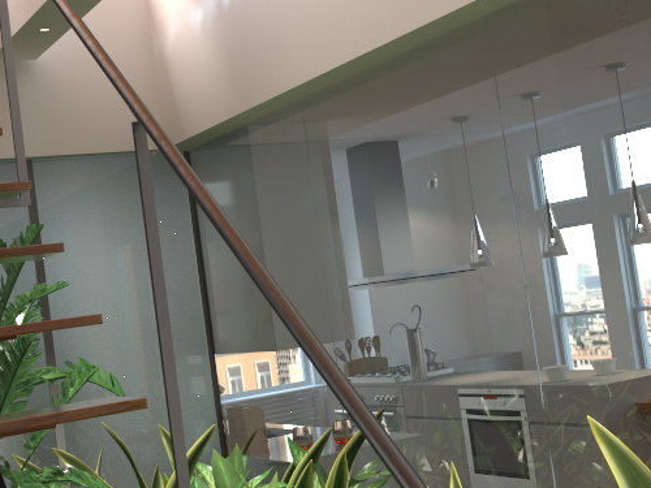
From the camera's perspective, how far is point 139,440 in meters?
5.29

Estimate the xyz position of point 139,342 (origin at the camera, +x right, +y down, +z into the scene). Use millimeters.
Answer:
(-856, 456, 5339)

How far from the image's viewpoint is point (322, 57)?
405 cm

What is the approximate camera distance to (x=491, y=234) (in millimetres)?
3555

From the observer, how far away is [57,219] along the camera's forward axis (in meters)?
5.21

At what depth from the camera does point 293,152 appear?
4.61 metres

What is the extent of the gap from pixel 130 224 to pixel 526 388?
2480 millimetres

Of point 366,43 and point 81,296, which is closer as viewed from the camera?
point 366,43

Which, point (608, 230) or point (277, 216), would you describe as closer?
point (608, 230)

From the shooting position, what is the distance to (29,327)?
7.36 ft

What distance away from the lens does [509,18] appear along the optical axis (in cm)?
338

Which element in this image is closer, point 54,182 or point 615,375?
point 615,375

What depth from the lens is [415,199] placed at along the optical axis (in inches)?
153

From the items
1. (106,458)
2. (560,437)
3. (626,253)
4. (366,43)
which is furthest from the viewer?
(106,458)

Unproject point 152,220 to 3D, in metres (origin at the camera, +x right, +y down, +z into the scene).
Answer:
(-0.31, -0.04, 2.07)

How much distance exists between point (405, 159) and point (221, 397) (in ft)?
6.51

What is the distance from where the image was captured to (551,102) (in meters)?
3.26

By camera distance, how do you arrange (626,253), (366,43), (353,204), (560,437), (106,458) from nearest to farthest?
(626,253) < (560,437) < (366,43) < (353,204) < (106,458)

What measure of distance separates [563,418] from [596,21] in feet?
3.72

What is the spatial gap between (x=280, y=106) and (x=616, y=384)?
6.54 feet

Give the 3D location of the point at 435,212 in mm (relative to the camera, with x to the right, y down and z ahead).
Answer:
(362, -103, 3801)

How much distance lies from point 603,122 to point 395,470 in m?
1.90

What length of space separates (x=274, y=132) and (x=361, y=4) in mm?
1051
